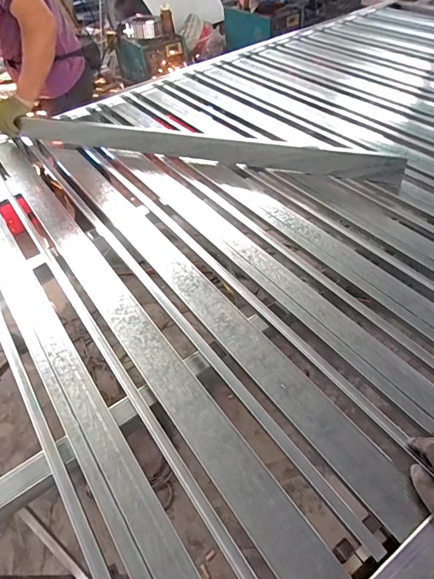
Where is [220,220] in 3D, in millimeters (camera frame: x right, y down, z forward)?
(11, -187, 1090)

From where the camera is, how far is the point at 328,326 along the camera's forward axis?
0.801m

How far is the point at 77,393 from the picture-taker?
0.743 metres

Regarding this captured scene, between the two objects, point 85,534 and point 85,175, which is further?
point 85,175

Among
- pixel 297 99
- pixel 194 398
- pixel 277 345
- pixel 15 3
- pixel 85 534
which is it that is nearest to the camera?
pixel 85 534

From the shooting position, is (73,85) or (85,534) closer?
(85,534)

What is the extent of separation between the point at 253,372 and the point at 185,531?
0.309 metres

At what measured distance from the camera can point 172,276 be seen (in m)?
0.941

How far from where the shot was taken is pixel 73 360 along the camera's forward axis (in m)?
0.794

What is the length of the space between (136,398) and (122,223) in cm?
56.2

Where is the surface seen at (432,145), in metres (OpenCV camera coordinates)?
(0.711, -0.473, 1.331)

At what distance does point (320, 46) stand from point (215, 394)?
237.1 cm

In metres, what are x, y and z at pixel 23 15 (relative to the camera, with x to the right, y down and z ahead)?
(-0.628, -0.890, 1.312)

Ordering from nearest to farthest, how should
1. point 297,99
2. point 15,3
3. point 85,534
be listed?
1. point 85,534
2. point 15,3
3. point 297,99

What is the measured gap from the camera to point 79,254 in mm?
1037

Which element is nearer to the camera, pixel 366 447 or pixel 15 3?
pixel 366 447

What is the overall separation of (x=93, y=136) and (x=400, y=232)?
1.079 m

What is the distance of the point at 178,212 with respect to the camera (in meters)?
1.143

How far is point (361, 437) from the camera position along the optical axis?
643mm

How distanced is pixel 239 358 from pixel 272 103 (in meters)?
1.305

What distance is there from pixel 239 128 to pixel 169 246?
828mm

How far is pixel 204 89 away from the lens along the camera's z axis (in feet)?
5.980

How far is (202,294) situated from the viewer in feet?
2.910
